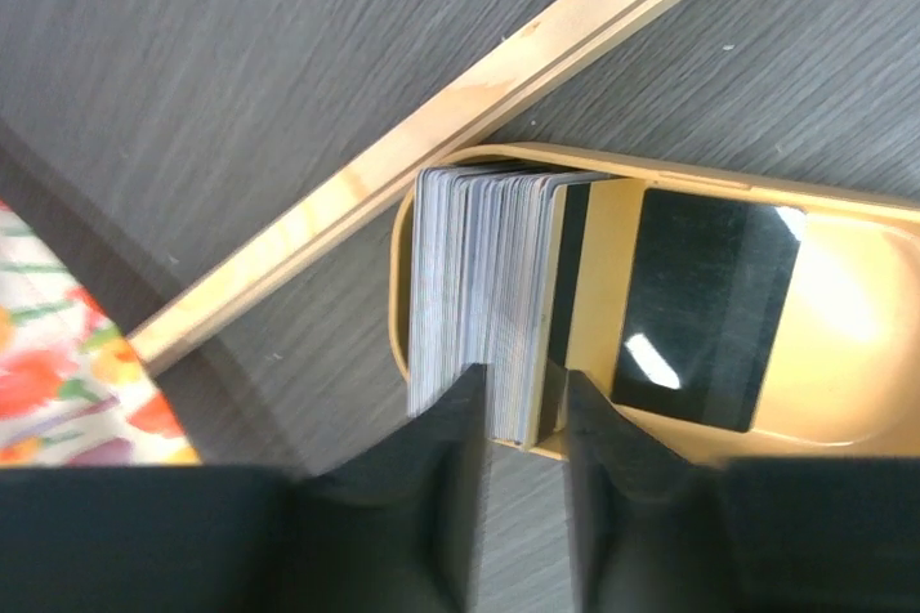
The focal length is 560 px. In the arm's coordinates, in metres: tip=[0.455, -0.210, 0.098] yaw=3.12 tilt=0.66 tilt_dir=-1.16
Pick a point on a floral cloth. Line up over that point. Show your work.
Floral cloth: pixel (80, 412)
Going straight down, the gripper lands at: (537, 358)
Gap right in the picture ≈ -0.194 m
Gap up in the picture ≈ -0.044 m
Picture right, in the arm's axes = (cos(yaw), sin(yaw)) = (cos(3.12), sin(3.12)) = (-1.000, 0.022)
Picture up, in the arm's axes = (-sin(yaw), cos(yaw)) = (-0.022, -1.000)
Move = gap right × picture right + gap up × picture up = -0.194 × (-1.000, 0.022) + (-0.044) × (-0.022, -1.000) = (0.195, 0.040) m
Target = tip + move = (0.455, -0.210) + (0.195, 0.040) = (0.650, -0.170) m
Distance to move = √(0.195² + 0.040²) = 0.199 m
Already lined up (within 0.02 m)? 0.199 ≥ 0.02, so no
